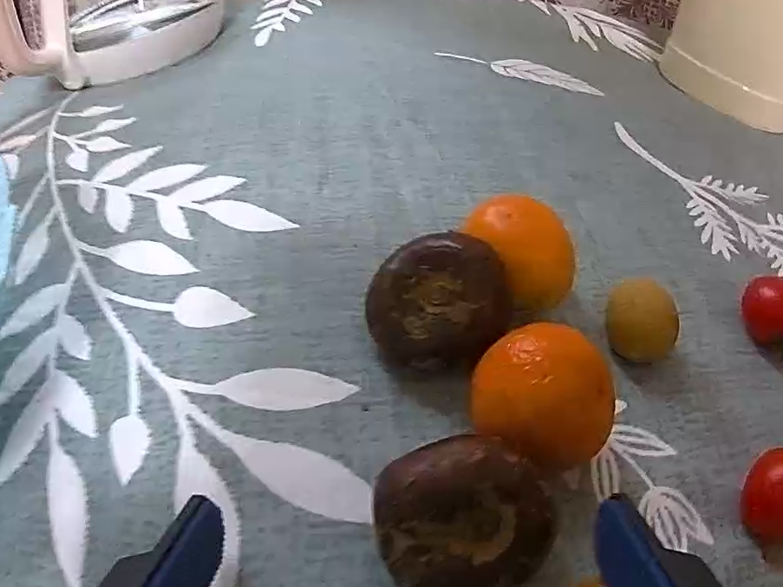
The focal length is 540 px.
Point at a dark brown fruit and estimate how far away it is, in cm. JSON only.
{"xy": [460, 510], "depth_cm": 11.0}
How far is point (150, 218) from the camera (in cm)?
20.3
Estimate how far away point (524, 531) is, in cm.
11.2
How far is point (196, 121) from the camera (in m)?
0.253
